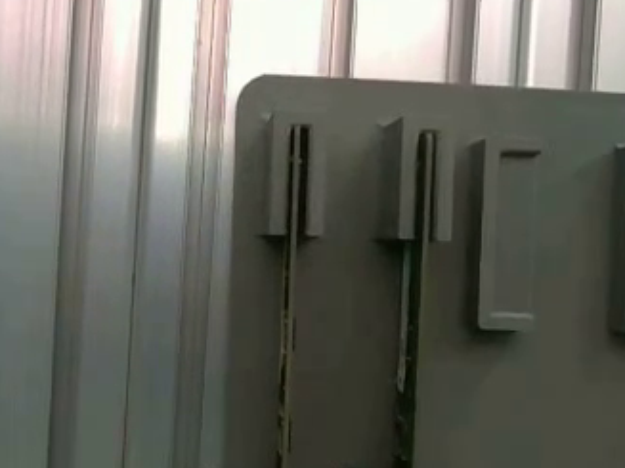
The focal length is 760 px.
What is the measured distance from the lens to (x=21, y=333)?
228 millimetres

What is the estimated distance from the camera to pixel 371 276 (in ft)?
0.77

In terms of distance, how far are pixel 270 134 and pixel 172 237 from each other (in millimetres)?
48

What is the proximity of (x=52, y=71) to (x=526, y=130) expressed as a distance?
0.490ft

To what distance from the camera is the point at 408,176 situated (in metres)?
0.22

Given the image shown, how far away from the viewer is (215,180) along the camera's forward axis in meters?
0.24

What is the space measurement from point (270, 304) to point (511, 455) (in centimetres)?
9.0

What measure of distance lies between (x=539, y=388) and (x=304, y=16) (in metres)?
0.14

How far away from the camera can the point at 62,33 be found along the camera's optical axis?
23.1 cm

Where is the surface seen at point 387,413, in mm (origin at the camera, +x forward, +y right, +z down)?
(234, 22, 55)

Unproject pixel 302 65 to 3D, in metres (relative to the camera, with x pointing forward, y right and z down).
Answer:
(0.241, -0.004, -0.053)

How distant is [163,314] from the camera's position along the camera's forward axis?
235 millimetres

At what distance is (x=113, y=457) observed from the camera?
0.23 meters

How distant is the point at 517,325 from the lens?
231 mm

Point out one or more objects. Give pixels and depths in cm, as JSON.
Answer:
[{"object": "gpu", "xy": [291, 306], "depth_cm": 22.2}]
